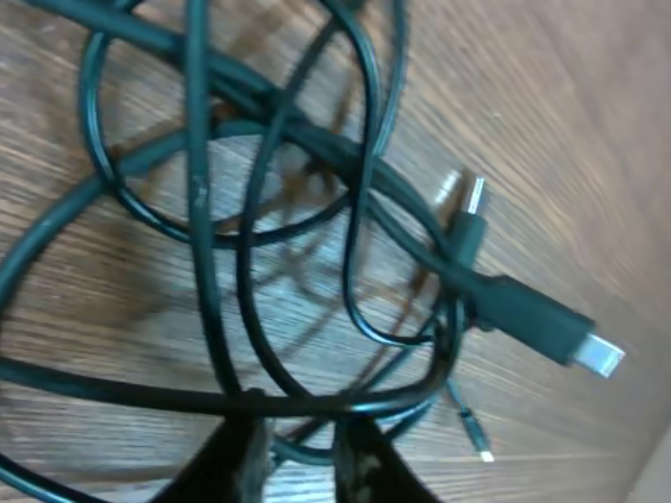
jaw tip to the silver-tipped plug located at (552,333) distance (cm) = 5.7
